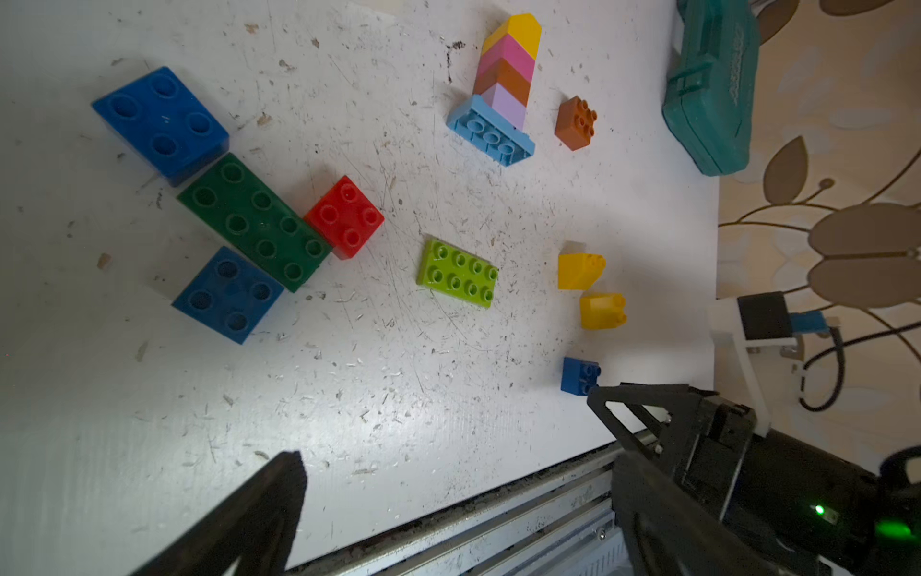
Input: Estimate the left/right move needed to align the gripper with the lego @ 151,111. Use a full sentence.
Output: To be in line with the lego @ 151,111, the fingertips should slide 5.0 inches to the left.
Input: What is the current distance between the fingertips and the lime-green long studded plastic brick @ 455,272? Use a full sentence.
Output: The Euclidean distance from the gripper fingertips to the lime-green long studded plastic brick @ 455,272 is 5.9 inches.
Input: Quick check: fingertips to the lego @ 151,111, along the approach axis, how far? Use a full sentence.
Output: The along-axis distance from the fingertips to the lego @ 151,111 works out to 3.4 inches.
